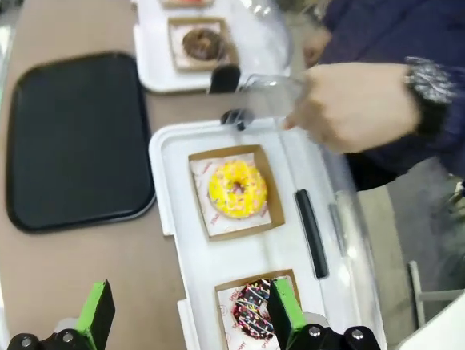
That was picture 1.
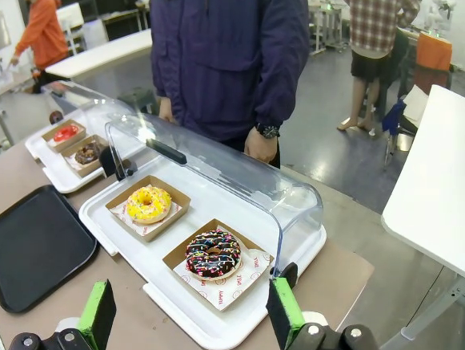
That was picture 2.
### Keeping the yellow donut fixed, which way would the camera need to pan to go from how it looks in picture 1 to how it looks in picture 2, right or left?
right

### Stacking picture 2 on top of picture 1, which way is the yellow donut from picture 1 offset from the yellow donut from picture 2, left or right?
right

